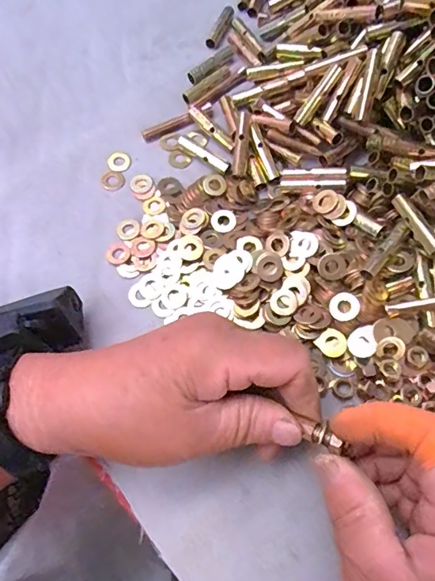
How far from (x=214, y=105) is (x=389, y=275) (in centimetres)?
18.7

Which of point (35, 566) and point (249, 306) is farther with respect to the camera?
point (35, 566)

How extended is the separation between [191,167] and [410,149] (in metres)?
0.147

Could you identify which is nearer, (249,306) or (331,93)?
(249,306)

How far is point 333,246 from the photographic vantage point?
281 millimetres

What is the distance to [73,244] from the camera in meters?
0.300

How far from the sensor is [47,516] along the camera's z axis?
12.14 inches

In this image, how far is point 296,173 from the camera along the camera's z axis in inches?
12.39

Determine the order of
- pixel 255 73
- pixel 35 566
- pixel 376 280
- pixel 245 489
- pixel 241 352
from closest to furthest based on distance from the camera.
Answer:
pixel 241 352 → pixel 245 489 → pixel 376 280 → pixel 35 566 → pixel 255 73

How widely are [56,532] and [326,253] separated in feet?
0.872

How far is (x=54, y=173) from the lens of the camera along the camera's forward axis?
319 mm

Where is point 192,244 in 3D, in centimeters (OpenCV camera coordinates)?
(-1.7, -3.0, 29.8)

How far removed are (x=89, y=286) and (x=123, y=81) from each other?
170 millimetres

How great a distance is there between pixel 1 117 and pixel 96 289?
0.159 meters

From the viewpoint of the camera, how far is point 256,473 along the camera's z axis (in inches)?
9.56

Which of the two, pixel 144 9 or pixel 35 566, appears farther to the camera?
pixel 144 9

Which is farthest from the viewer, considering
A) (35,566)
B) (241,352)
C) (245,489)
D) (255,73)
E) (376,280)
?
(255,73)

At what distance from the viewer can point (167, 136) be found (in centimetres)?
33.9

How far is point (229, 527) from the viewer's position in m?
0.232

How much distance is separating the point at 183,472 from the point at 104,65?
0.301 metres

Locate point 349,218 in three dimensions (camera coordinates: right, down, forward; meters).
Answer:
(0.083, -0.045, 0.280)

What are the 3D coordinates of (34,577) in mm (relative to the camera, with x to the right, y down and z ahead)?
(-126, 198, 309)

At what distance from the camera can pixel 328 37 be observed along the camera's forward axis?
0.322m
